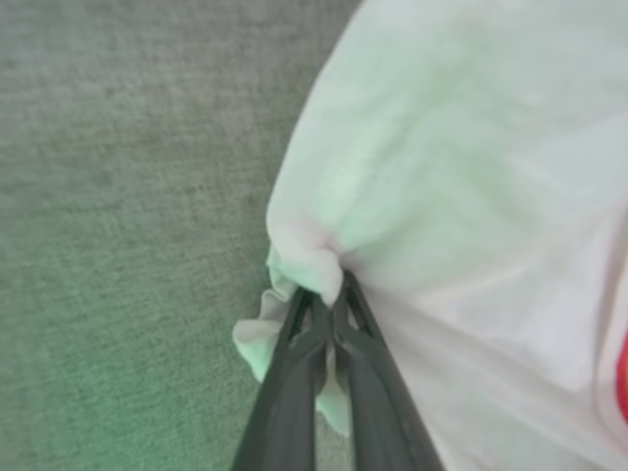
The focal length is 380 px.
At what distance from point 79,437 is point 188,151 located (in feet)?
0.228

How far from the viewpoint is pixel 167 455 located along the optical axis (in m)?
0.088

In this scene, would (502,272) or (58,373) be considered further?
(502,272)

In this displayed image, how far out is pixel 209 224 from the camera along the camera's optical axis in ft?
0.240

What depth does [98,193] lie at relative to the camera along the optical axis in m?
0.064

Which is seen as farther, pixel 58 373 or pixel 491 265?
pixel 491 265

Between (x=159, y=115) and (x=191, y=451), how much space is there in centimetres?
7.5

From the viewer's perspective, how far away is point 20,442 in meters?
0.085

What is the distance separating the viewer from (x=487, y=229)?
0.095m

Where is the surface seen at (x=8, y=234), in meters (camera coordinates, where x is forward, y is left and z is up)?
(0.067, 0.054, 0.000)

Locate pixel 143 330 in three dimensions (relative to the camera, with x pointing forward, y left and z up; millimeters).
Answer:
(75, 33, -19)

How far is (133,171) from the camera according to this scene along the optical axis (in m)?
0.063

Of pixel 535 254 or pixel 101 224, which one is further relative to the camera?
pixel 535 254

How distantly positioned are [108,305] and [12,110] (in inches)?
1.45

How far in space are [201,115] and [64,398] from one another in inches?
2.60

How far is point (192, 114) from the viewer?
0.204 feet

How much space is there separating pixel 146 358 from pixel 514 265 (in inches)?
3.63

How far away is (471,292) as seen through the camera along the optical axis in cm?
9.9

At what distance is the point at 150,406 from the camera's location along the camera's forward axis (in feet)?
0.269

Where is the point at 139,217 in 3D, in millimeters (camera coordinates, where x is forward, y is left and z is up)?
(67, 30, 3)

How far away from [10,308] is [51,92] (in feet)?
0.137
